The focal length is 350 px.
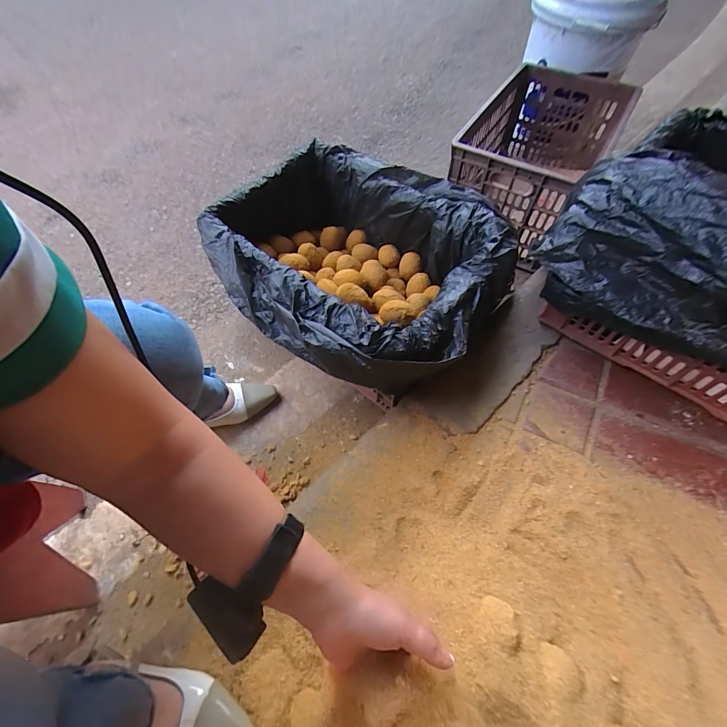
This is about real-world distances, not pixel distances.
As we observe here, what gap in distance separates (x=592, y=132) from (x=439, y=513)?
1071 millimetres

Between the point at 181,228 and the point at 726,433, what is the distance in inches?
50.54

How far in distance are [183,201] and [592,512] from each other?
127.3 cm

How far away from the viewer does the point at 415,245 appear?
0.726 m

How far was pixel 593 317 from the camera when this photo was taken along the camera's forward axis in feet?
1.875

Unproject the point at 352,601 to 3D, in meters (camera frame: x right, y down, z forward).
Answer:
(-0.009, 0.207, 0.304)

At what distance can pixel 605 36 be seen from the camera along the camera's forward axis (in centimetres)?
80.3

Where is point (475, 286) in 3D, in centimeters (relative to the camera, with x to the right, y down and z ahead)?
(17.2, -11.7, 53.6)

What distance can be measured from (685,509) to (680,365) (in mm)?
213

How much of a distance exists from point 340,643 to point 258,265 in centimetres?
53.1

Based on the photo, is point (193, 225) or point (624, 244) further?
point (193, 225)

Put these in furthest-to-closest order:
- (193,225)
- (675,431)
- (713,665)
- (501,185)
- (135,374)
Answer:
(193,225)
(501,185)
(675,431)
(713,665)
(135,374)

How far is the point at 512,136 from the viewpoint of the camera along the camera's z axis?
1.050m

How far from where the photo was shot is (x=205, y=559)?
0.927 feet

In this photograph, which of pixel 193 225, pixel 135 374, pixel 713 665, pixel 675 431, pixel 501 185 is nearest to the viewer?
pixel 135 374

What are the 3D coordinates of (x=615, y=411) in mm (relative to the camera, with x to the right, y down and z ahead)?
(407, 77, 566)

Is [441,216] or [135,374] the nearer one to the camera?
[135,374]

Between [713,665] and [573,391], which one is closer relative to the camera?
[713,665]

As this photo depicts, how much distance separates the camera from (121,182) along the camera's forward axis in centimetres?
108.7

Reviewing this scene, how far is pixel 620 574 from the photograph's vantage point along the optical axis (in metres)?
0.444

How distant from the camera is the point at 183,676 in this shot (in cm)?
40.8

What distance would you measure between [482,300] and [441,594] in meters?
0.419

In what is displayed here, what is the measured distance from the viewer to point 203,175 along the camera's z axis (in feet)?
3.710
